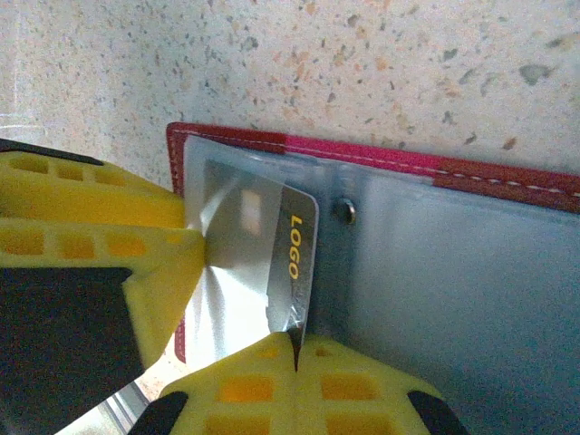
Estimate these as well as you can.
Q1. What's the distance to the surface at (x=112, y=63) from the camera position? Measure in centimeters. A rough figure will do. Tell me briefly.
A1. The surface at (x=112, y=63) sits about 16 centimeters away.

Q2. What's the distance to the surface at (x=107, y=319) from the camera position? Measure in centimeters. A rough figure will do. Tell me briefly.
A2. The surface at (x=107, y=319) sits about 8 centimeters away.

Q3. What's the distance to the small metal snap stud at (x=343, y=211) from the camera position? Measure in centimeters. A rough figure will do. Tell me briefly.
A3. The small metal snap stud at (x=343, y=211) sits about 8 centimeters away.

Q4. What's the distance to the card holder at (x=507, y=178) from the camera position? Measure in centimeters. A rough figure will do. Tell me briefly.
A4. The card holder at (x=507, y=178) sits about 6 centimeters away.

